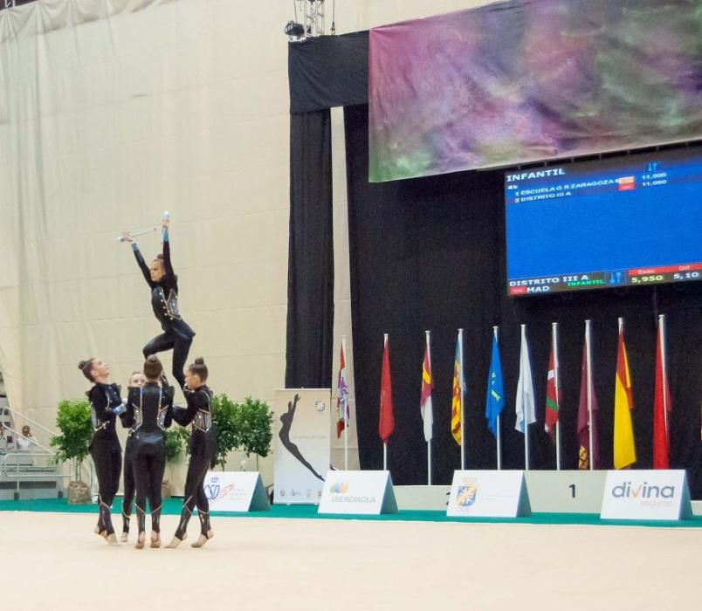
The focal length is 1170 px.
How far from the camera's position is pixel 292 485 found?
15.3 meters

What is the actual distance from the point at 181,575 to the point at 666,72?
9360mm

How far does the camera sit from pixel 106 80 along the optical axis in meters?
19.5

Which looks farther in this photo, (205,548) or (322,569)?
(205,548)

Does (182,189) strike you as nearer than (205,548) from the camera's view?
No

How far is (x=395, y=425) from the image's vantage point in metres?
15.7

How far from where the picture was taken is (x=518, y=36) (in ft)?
47.3

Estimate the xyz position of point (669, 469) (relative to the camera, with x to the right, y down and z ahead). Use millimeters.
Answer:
(3479, 1790, 12805)

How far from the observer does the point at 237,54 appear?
18.1 meters

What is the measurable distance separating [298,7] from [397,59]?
120 inches

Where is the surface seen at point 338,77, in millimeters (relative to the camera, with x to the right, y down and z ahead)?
(-171, -3084, 15820)

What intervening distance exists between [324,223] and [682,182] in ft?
16.3

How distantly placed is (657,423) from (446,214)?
414cm

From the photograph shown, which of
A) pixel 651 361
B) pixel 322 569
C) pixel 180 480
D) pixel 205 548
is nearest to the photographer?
pixel 322 569

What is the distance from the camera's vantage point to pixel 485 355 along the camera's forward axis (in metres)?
15.2

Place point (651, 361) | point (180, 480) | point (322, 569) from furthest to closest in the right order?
point (180, 480), point (651, 361), point (322, 569)

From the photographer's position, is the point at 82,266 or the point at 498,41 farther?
the point at 82,266

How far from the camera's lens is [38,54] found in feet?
66.1

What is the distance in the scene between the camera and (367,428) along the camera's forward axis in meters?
16.0

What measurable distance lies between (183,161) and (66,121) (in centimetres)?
269

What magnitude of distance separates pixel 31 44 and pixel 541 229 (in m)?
10.5

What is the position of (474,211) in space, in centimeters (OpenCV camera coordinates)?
(163, -124, 1546)

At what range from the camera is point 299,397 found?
50.4 ft
